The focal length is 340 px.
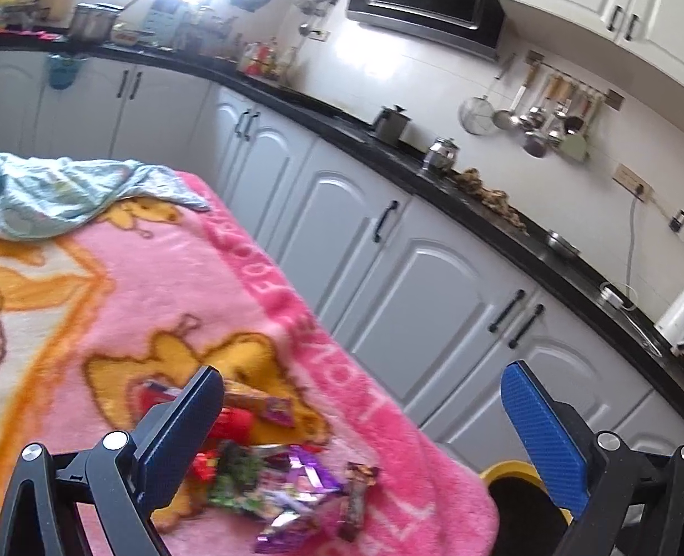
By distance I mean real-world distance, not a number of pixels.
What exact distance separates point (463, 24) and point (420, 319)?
1212mm

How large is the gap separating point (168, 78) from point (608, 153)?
185.9cm

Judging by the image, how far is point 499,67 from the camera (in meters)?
1.114

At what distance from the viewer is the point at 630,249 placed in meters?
0.906

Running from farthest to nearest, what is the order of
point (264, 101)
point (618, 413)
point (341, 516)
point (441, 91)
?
point (441, 91) > point (264, 101) > point (618, 413) > point (341, 516)

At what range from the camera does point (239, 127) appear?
1.273 meters

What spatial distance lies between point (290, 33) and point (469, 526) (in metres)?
2.424

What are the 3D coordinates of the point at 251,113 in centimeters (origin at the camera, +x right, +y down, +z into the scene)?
(-36.6, -65.3, 122.2)

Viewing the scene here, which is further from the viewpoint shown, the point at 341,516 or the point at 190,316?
the point at 190,316

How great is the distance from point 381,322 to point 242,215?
0.719 meters

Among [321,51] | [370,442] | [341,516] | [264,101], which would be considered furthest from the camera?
[321,51]

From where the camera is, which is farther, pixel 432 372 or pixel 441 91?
pixel 441 91

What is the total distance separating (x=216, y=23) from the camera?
1529 millimetres

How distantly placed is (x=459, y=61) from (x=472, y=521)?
1579 mm

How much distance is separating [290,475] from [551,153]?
1.333 metres

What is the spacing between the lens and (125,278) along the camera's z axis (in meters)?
0.334

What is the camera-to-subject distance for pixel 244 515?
0.650 feet

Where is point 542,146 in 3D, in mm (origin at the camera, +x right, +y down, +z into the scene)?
(762, -506, 1075)

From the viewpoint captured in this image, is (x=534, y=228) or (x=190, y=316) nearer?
(x=190, y=316)

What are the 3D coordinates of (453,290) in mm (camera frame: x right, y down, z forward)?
(275, 31, 812)

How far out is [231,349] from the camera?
13.09 inches

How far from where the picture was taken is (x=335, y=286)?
104.6 cm

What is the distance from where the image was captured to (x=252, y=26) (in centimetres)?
169.4
